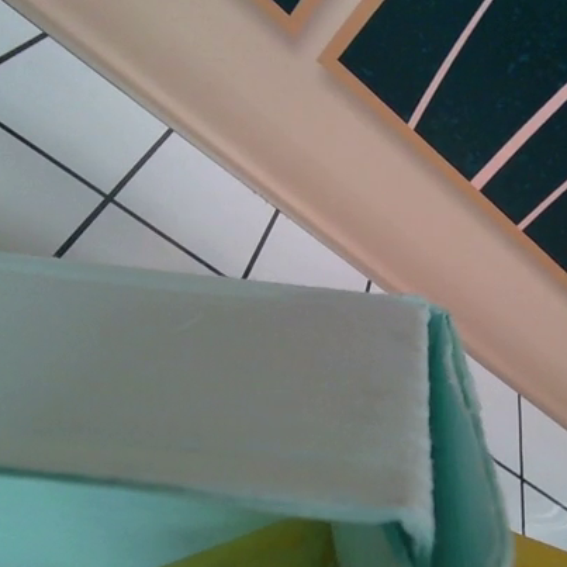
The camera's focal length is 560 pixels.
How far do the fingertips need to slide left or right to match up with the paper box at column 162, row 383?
About 0.029 meters to the left.
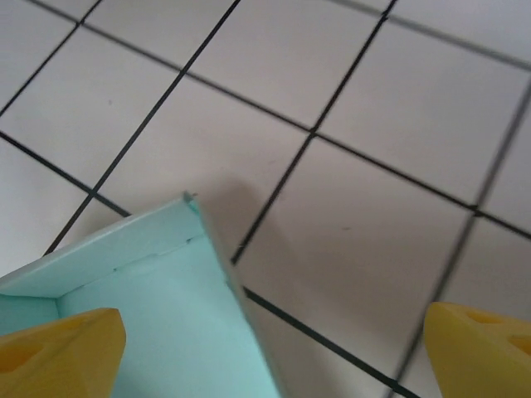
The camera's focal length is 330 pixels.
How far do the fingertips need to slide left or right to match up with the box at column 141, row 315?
About 0.070 meters to the left.
